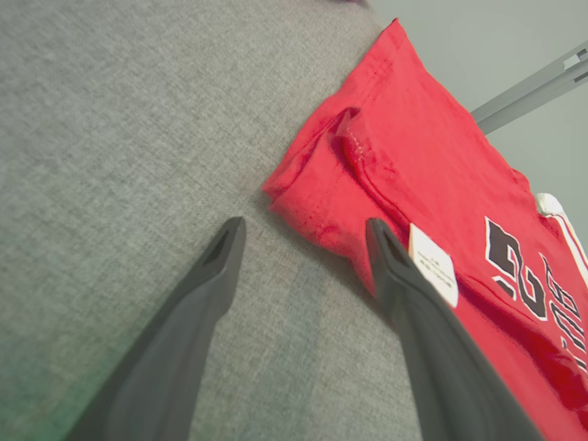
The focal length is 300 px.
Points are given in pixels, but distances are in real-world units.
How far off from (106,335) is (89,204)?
0.034 meters

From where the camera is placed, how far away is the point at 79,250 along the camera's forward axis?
0.247ft

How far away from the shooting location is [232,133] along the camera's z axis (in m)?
0.112

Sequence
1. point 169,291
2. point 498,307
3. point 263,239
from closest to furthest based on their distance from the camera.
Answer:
point 169,291, point 263,239, point 498,307

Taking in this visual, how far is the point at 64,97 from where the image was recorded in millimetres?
83

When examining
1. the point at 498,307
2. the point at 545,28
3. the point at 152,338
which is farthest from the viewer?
the point at 545,28

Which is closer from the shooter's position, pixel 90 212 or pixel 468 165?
pixel 90 212

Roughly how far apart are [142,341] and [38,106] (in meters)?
0.070

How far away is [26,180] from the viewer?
73 millimetres

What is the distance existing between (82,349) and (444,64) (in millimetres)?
678

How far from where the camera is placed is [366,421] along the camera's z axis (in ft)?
0.356

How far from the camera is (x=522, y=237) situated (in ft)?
0.782

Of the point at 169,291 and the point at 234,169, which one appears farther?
the point at 234,169

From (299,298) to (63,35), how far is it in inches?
4.49

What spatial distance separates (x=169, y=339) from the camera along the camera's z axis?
0.212 ft

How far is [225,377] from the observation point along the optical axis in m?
0.087

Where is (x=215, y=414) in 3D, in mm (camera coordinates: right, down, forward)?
(-21, 53, 83)

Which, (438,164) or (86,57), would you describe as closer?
(86,57)

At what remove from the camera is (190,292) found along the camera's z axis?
0.074 meters

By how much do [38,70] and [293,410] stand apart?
126mm

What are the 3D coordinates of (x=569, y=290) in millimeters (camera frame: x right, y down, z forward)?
(248, 64, 262)

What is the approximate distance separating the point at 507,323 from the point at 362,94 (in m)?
0.151

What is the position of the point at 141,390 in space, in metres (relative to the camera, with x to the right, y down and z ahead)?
(-0.029, 0.032, 0.056)
